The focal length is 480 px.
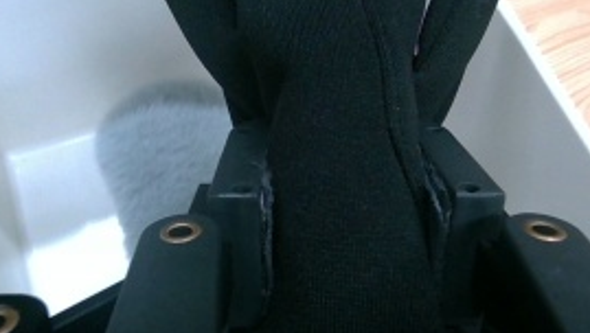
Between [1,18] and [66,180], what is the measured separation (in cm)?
10.3

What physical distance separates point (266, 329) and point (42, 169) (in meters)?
0.224

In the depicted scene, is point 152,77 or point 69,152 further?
point 69,152

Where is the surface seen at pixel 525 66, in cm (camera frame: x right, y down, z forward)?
(7.7, -3.3, 15.8)

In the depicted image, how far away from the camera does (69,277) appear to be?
0.247m

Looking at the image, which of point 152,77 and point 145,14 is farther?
point 152,77

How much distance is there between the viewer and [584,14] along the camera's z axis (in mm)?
360

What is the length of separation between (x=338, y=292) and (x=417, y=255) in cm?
1.5

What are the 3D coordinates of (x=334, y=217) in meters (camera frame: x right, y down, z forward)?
(0.007, 0.009, 0.085)

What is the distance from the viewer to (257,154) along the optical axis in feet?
0.312

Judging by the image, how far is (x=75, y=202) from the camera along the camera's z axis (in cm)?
26.0

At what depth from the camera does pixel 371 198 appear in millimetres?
85

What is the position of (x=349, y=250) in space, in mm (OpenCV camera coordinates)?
(10, 15, 83)

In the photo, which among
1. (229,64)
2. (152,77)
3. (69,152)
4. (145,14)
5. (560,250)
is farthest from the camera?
(69,152)

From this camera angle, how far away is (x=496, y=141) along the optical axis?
0.184 metres

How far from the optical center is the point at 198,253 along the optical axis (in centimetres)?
7.1

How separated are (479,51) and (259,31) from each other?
0.377 feet

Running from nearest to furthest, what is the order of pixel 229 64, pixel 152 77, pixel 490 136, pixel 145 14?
pixel 229 64 → pixel 490 136 → pixel 145 14 → pixel 152 77

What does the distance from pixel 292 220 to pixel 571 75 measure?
0.328 metres

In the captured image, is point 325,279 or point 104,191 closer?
point 325,279

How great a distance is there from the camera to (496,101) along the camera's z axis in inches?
6.94

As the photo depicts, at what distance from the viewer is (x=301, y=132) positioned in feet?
0.296

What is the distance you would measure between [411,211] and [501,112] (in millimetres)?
112
